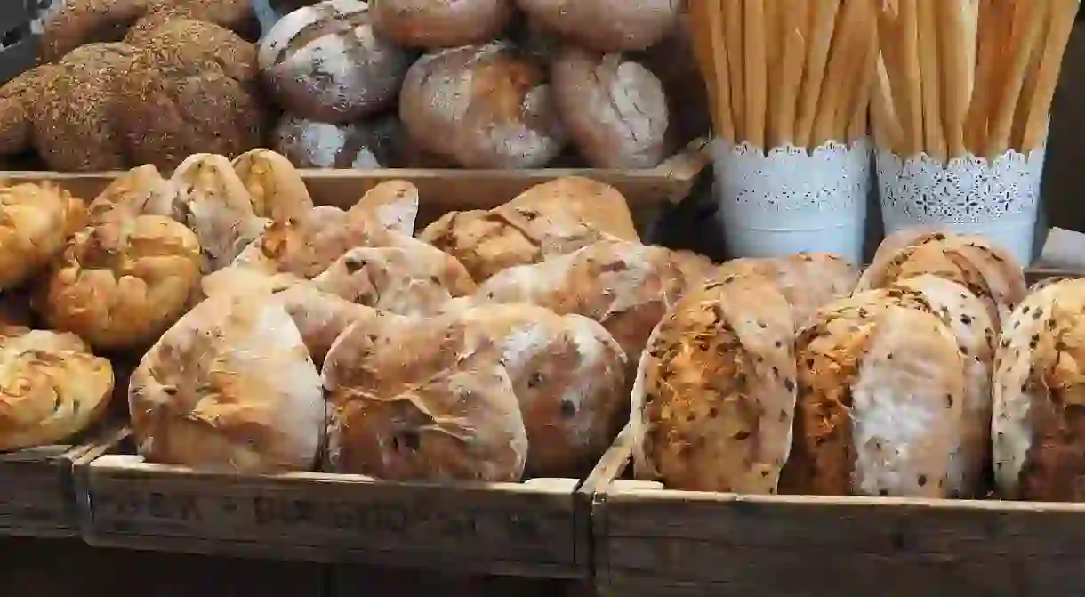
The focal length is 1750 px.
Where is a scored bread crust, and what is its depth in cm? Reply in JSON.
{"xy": [718, 390], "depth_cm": 169.2}
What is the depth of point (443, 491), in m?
1.746
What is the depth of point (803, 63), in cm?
223.3
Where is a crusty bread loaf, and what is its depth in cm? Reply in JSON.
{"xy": [602, 286], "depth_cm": 195.1}
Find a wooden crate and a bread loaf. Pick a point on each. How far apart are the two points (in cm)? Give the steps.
Wooden crate: at (338, 519), depth ~ 178.5 cm
Bread loaf: at (422, 405), depth ~ 175.6 cm
Difference in the image plane ~ 14.7 cm
Depth difference = 178.5 - 175.6 = 2.9 cm
Distance = sqrt(difference in the image plane**2 + depth difference**2) = sqrt(14.7**2 + 2.9**2) = 15.0 cm
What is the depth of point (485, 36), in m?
2.510
